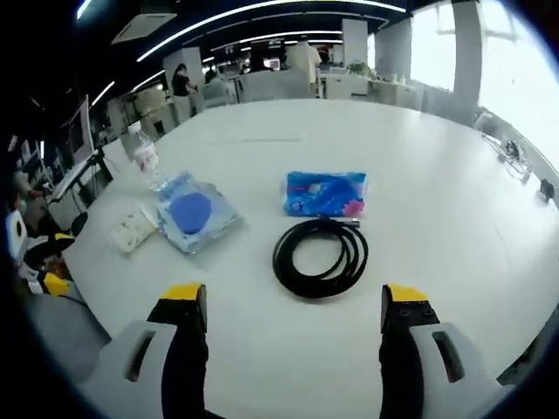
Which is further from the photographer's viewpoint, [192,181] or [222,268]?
[192,181]

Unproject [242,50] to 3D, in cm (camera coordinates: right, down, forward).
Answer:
(-89.2, -287.4, 247.4)

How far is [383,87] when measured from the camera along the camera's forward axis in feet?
8.748

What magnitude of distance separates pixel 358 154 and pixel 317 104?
0.548 metres

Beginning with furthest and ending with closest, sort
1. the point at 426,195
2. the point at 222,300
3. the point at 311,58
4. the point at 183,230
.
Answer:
the point at 311,58
the point at 426,195
the point at 183,230
the point at 222,300

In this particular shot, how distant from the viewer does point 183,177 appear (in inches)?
13.75

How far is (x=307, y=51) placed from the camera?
195.4 centimetres

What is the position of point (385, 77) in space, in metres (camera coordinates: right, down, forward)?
(1.720, -2.285, 2.418)

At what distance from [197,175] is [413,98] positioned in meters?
3.534

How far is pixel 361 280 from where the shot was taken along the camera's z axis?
19.5 cm

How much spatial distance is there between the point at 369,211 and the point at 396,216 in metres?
0.047

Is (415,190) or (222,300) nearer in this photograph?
(222,300)

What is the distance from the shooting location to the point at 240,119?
0.712m

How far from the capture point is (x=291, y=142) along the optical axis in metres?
0.475

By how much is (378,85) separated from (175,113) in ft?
13.887

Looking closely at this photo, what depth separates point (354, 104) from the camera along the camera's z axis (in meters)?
0.808

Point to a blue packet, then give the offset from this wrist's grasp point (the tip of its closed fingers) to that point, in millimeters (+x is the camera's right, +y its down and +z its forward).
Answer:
(325, 193), offset (45, -72, 166)

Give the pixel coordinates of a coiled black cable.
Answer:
[321, 257]

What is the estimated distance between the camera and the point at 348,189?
291 mm

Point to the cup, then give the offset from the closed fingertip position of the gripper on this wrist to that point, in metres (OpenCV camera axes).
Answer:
(134, 230), offset (-0.271, -0.010, 0.096)
